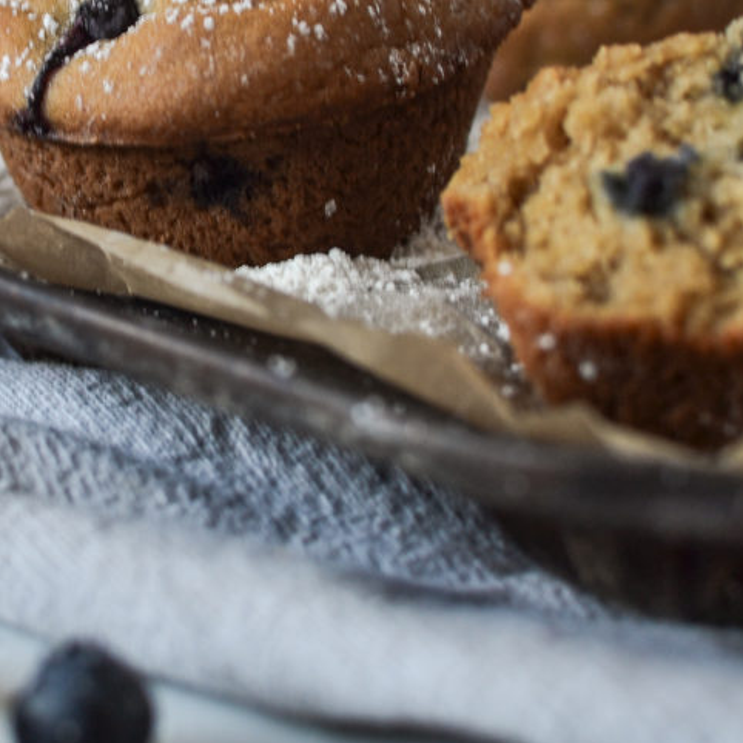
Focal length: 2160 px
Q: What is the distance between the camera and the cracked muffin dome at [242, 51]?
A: 270 millimeters
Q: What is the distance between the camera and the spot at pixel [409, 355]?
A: 234 millimeters
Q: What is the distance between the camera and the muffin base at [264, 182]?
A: 281 millimeters
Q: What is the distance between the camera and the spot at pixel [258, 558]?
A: 234 millimeters
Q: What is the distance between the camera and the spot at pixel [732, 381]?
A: 230 millimeters
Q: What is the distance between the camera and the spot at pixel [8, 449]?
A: 261 millimeters
